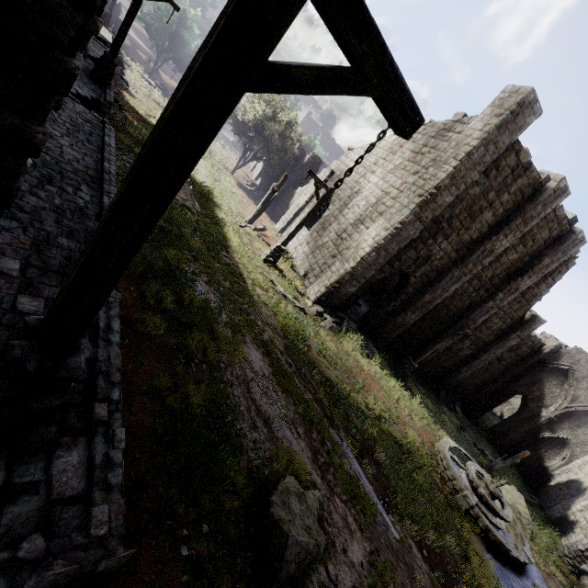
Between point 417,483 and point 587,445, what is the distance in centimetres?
2333

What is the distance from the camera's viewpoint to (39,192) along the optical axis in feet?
18.9

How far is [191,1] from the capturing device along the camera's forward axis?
48.0 m

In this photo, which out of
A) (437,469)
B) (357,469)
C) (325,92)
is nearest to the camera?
(325,92)

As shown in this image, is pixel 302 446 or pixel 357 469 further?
pixel 357 469

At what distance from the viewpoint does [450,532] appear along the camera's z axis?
26.9 feet

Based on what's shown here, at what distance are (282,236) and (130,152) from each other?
11430 millimetres

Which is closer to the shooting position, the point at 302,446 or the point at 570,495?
the point at 302,446

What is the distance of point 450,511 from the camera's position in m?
9.12

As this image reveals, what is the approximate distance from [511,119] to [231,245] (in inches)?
492

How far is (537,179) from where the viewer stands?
13.9 metres

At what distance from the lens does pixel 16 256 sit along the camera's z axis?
4445mm

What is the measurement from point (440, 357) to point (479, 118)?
15157 mm

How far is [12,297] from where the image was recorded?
157 inches

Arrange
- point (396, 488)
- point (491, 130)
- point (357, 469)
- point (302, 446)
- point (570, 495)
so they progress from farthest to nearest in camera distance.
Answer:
point (570, 495), point (491, 130), point (396, 488), point (357, 469), point (302, 446)

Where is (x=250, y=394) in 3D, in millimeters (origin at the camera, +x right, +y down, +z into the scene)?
(-1015, 2339, 6836)

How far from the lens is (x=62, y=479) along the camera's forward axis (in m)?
3.00

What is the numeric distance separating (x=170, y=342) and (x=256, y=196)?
22.8 metres

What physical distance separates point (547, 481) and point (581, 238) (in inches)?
767

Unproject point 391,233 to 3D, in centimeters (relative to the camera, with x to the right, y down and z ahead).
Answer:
(454, -279, 1364)

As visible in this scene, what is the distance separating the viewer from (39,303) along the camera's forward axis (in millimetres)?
4129

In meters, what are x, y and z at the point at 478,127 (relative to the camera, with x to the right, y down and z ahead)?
(7.69, -6.97, 12.28)

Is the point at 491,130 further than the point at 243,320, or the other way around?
the point at 491,130
